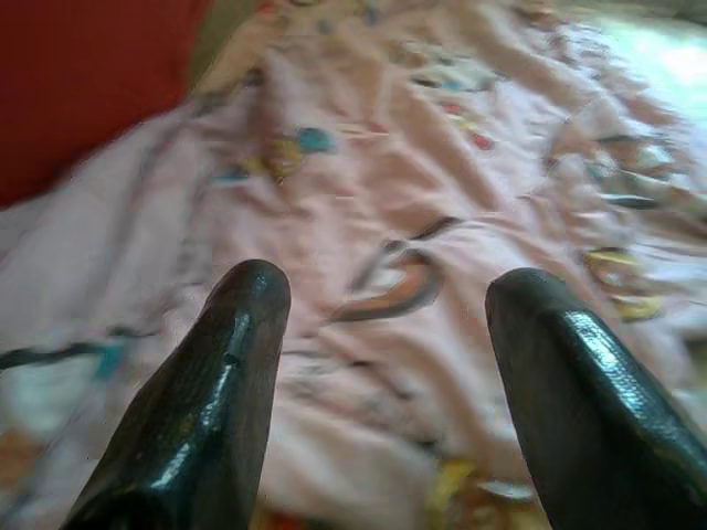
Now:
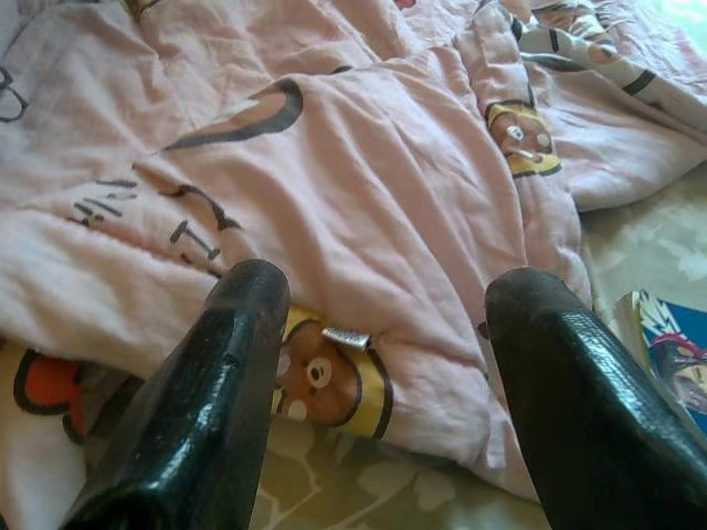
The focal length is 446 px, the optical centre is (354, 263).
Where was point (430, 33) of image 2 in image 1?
[512, 174]
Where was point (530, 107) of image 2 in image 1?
[623, 252]
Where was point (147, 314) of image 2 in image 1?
[357, 476]
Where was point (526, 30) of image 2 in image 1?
[605, 175]
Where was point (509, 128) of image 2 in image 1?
[608, 276]
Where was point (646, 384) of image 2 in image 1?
on the gripper
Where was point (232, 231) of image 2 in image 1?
[409, 399]
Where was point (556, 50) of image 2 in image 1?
[635, 191]
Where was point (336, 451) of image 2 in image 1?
out of view
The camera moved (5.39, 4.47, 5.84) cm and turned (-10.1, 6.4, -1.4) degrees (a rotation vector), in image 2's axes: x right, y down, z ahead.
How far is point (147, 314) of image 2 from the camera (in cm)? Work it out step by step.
Same point in image 1: (357, 476)
Lens distortion: small
Without the rotation = (357, 476) rotated by (10.1, -6.4, 1.4) degrees = (304, 386)
Shift in x = 304 - 147 = 157 px
Pixels from centre = 304 - 354 = -50 px
Depth = (focal length * move right - pixels from centre * move ahead) / shift = (446 * 5.39 - (-50) * 5.84) / 157 = (2403.94 - (-292)) / 157 = 2695.94 / 157 = 17.2 cm
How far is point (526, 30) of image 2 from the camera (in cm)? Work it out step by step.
Same point in image 1: (605, 175)
Lens distortion: small
Without the rotation = (605, 175) rotated by (10.1, -6.4, 1.4) degrees = (556, 103)
Shift in y = 103 - 30 = 73 px
Pixels from centre = 103 - 263 = -160 px
Depth = (focal length * move down - pixels from centre * move ahead) / shift = (446 * 4.47 - (-160) * 5.84) / 73 = (1993.62 - (-934.4)) / 73 = 2928.02 / 73 = 40.1 cm
